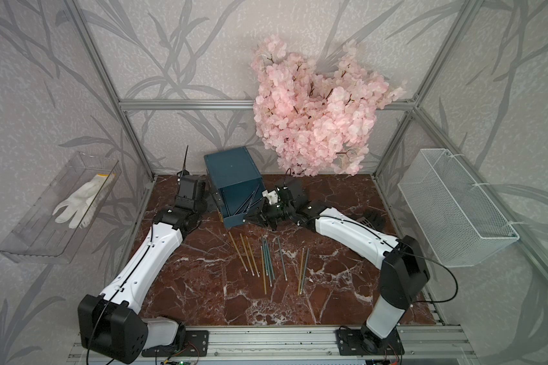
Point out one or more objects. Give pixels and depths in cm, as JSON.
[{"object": "green pencil beside yellow", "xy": [301, 288], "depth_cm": 86.0}, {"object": "pink blossom artificial tree", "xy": [313, 124], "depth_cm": 63.5}, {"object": "white glove", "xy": [82, 204], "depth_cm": 69.0}, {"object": "yellow pencil", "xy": [303, 249], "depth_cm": 96.0}, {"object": "green pencil bundle", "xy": [267, 256], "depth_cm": 93.7}]
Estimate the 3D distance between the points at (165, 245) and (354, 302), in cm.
69.4
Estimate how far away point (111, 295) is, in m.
0.413
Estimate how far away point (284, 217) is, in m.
0.703
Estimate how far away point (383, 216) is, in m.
1.067
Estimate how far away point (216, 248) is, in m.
0.963
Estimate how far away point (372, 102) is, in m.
0.669
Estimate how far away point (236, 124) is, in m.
1.058
